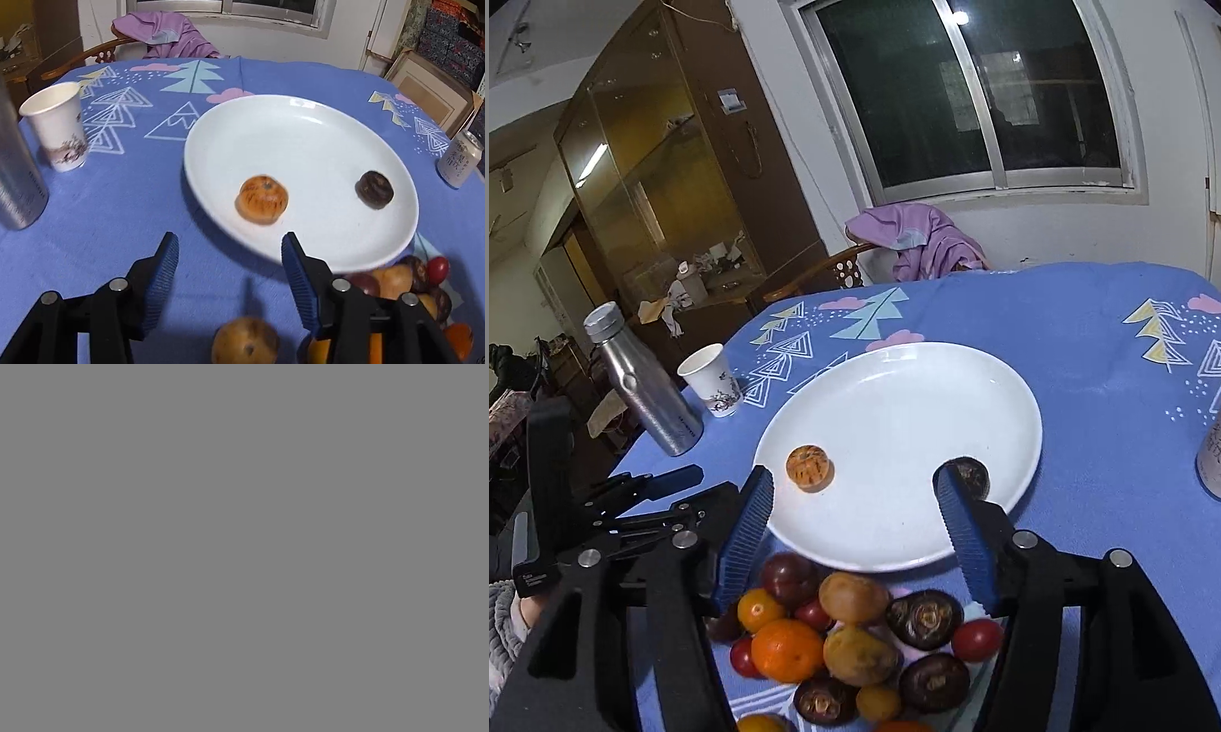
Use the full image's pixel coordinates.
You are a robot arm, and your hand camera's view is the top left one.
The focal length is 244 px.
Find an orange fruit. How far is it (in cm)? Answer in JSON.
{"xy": [261, 198], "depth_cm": 18.8}
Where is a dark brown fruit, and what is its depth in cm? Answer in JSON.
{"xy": [374, 189], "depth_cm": 22.0}
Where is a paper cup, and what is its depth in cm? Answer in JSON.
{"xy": [58, 127], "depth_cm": 19.6}
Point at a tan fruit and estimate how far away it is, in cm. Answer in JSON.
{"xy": [245, 348], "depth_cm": 11.8}
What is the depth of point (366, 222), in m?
0.215
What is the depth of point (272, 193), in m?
0.190
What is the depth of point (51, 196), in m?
0.209
